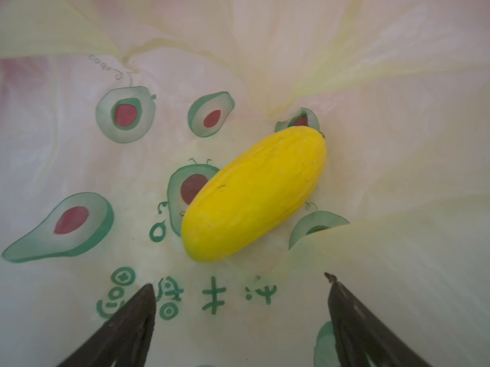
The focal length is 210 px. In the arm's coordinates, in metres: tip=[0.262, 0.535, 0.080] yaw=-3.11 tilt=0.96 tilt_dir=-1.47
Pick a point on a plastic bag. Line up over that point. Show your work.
Plastic bag: at (409, 77)
Where the gripper would land: (247, 293)
Error right in the image ≈ 0.175 m
Error up in the image ≈ 0.185 m
Image right, in the arm's axes = (cos(yaw), sin(yaw)) = (cos(-3.11), sin(-3.11)) = (-1.000, -0.032)
Image up, in the arm's axes = (-sin(yaw), cos(yaw)) = (0.032, -1.000)
Move = error right · image right + error up · image up = 0.175 · (-1.000, -0.032) + 0.185 · (0.032, -1.000) = (-0.169, -0.191) m
Goal = tip + move = (0.262, 0.535) + (-0.169, -0.191) = (0.093, 0.344) m
Length of the move = √((-0.169)² + (-0.191)²) = 0.255 m
Already lined up (within 0.02 m)? 0.255 ≥ 0.02, so no
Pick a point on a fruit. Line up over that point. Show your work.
Fruit: at (76, 225)
Where the gripper would land: (247, 293)
Error right in the image ≈ -0.146 m
Error up in the image ≈ 0.051 m
Image right, in the arm's axes = (cos(yaw), sin(yaw)) = (cos(-3.11), sin(-3.11)) = (-1.000, -0.032)
Image up, in the arm's axes = (-sin(yaw), cos(yaw)) = (0.032, -1.000)
Move = error right · image right + error up · image up = -0.146 · (-1.000, -0.032) + 0.051 · (0.032, -1.000) = (0.148, -0.046) m
Goal = tip + move = (0.262, 0.535) + (0.148, -0.046) = (0.410, 0.489) m
Length of the move = √(0.148² + (-0.046)²) = 0.155 m
Already lined up (within 0.02 m)? 0.155 ≥ 0.02, so no
